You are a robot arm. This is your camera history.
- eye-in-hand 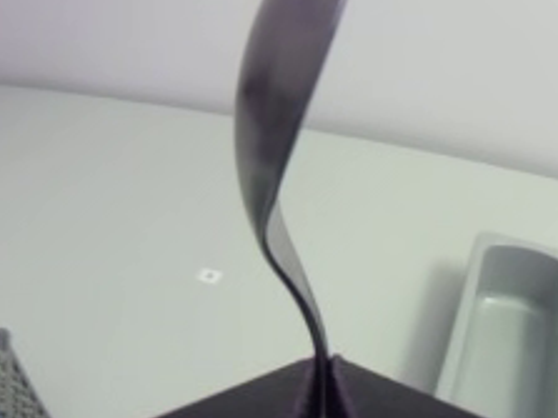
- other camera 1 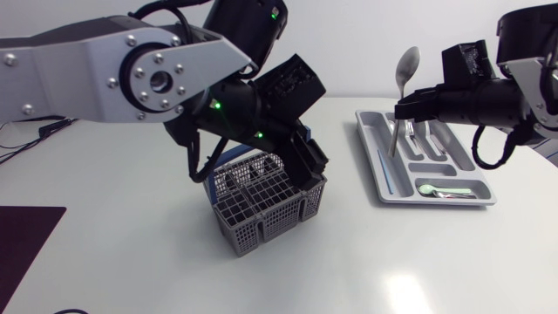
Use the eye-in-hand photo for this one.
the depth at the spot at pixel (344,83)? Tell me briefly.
Its depth is about 25.6 inches.
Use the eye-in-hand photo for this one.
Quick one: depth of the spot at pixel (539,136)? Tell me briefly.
23.4 inches, roughly.
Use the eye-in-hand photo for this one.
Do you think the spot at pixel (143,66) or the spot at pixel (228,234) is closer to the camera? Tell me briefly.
That's the spot at pixel (228,234).
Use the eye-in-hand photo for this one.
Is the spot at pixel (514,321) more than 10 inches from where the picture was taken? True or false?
true
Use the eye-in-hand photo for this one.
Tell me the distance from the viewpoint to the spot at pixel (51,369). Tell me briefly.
Maybe 16.3 inches.
